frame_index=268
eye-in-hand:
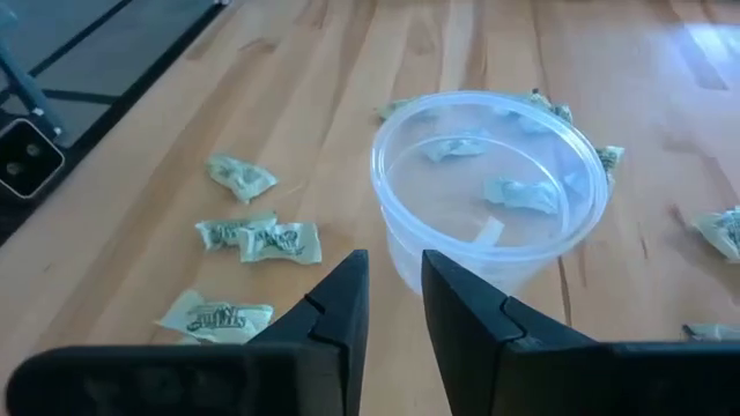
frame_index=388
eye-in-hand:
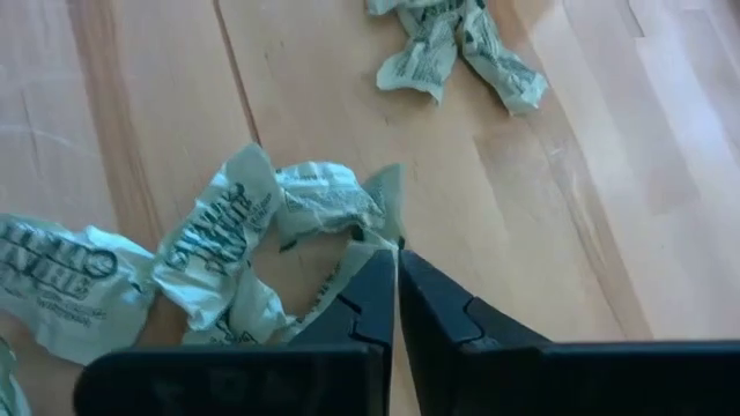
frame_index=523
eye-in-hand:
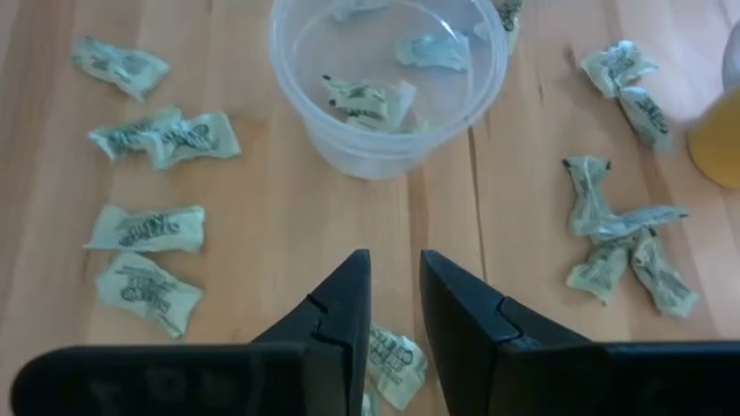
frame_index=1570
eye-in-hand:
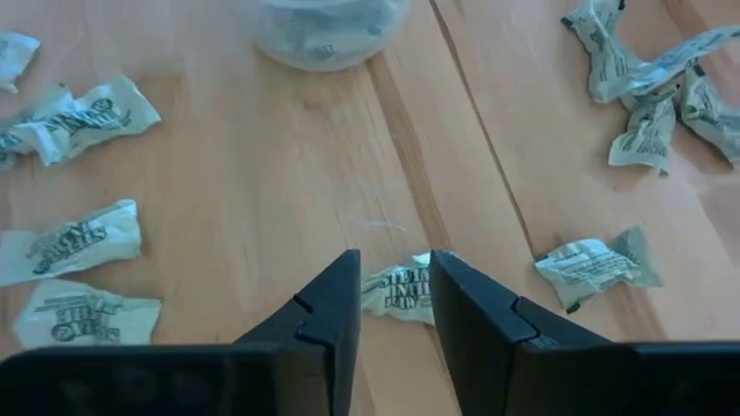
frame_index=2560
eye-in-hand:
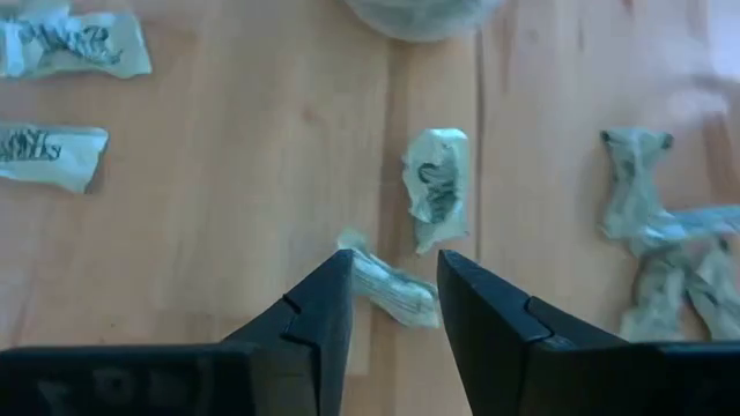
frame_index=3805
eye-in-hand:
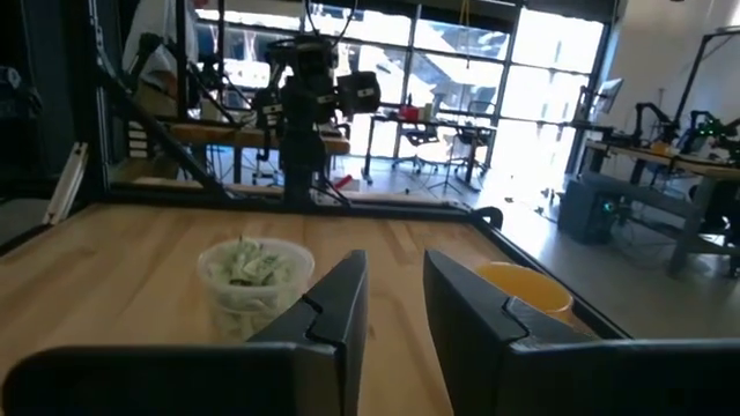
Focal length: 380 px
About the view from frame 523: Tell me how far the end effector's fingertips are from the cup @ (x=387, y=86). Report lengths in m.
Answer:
0.177 metres
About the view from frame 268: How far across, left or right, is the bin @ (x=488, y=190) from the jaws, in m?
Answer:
Right by 0.076 metres
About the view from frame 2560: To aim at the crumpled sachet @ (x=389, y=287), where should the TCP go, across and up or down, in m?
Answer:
Left by 0.002 metres / down by 0.027 metres
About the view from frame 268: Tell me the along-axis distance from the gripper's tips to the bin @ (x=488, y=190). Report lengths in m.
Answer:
0.161 metres
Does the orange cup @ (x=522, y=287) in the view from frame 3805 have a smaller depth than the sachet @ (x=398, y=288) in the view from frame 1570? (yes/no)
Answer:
No
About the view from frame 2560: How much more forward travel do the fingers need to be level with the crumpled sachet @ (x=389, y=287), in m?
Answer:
0.034 metres
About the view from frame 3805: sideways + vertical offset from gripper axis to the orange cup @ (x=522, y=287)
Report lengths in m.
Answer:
Right by 0.134 metres / down by 0.140 metres
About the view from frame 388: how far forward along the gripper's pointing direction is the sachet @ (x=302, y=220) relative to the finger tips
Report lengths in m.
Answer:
0.010 metres
